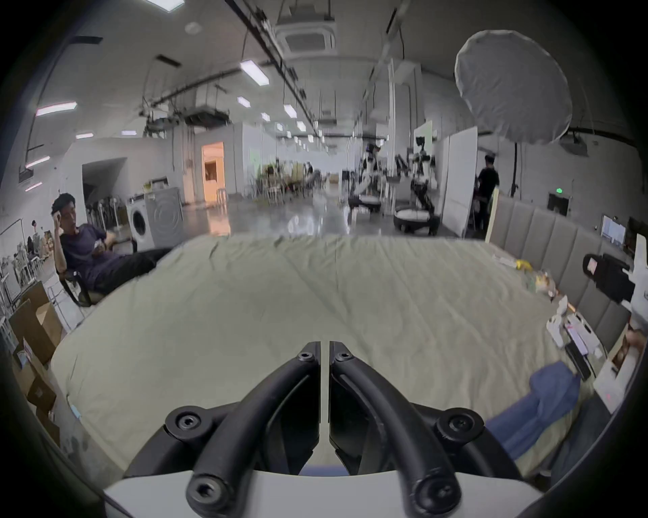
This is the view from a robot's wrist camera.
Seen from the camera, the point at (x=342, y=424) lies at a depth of 74 mm.
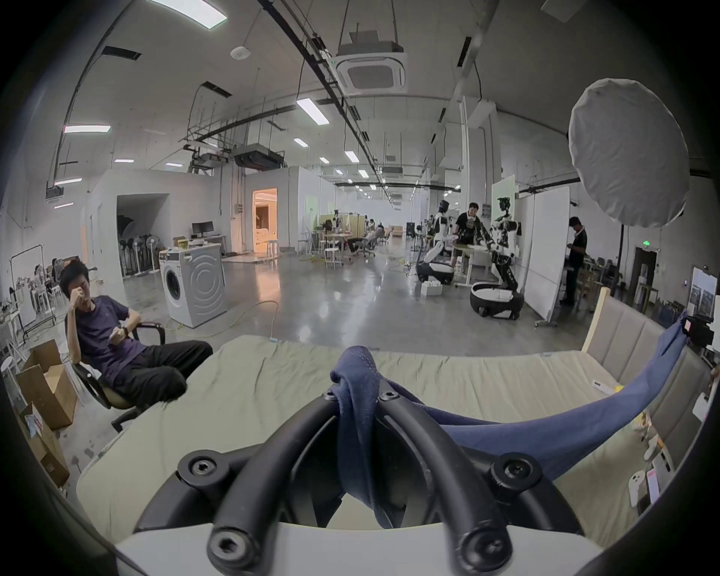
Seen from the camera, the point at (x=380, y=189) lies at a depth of 6725 mm.
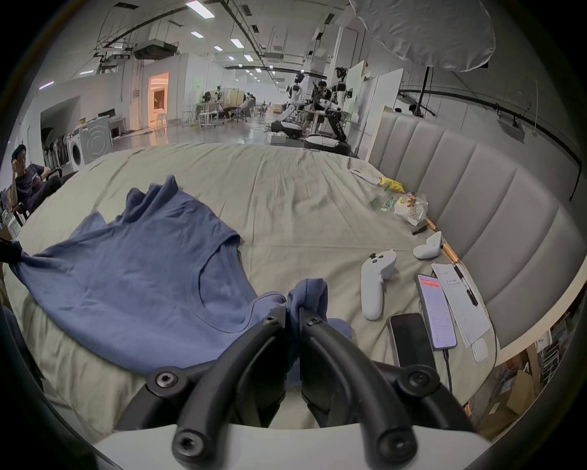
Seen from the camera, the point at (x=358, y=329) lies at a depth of 208 mm.
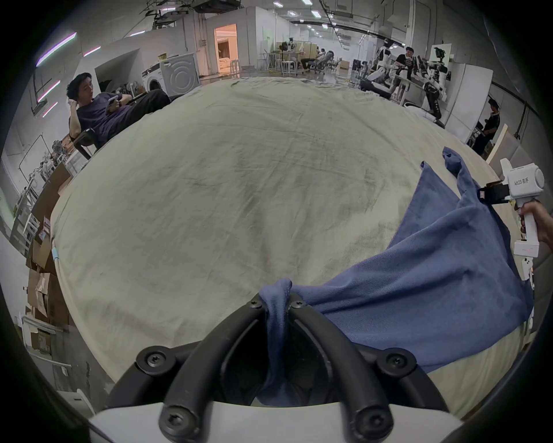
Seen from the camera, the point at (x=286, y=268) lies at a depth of 121 mm.
